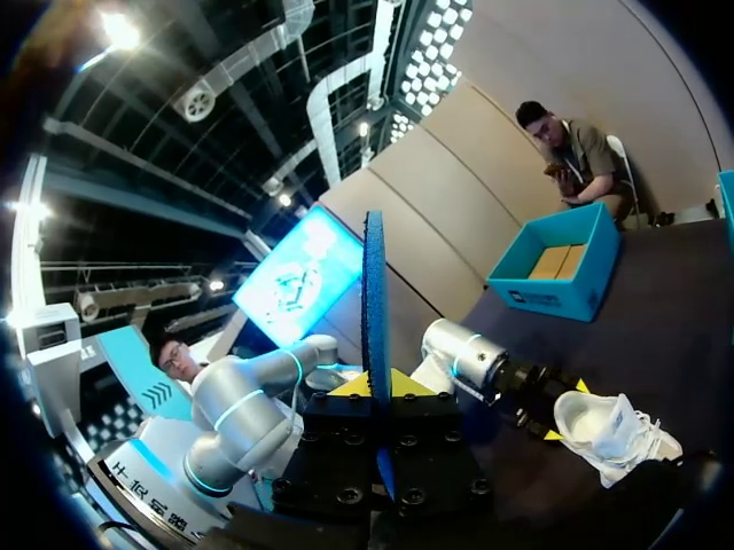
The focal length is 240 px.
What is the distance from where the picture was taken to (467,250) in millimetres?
2335

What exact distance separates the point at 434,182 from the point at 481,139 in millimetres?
784

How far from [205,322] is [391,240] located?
6.806 m

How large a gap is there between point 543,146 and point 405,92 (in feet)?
18.429

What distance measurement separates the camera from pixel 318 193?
22.158 feet

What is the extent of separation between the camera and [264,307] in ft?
5.616

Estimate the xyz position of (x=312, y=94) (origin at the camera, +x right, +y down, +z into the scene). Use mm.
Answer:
(-1412, -3728, 3583)

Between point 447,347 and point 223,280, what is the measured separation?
23.146 ft

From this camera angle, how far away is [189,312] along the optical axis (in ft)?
17.613

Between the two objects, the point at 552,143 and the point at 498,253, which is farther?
the point at 498,253

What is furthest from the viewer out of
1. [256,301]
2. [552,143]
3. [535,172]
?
[535,172]

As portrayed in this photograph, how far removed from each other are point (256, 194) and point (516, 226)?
6.179 meters

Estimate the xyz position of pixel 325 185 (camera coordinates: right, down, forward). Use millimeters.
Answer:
(-1741, -2888, 6657)

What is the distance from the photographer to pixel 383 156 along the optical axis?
2.186 m

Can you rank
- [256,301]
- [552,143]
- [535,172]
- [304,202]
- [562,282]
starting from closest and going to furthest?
[562,282] → [552,143] → [256,301] → [535,172] → [304,202]

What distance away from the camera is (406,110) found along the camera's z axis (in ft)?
17.308

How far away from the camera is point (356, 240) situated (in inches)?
74.23

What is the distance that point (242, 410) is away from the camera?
0.979 feet

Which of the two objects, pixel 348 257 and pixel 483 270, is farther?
pixel 483 270

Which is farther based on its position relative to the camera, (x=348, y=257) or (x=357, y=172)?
(x=357, y=172)

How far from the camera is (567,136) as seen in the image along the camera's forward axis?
807 mm

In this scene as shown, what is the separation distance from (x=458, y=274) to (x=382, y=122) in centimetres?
567.1

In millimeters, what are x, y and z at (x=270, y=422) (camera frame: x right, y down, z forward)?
(-183, 227, 310)
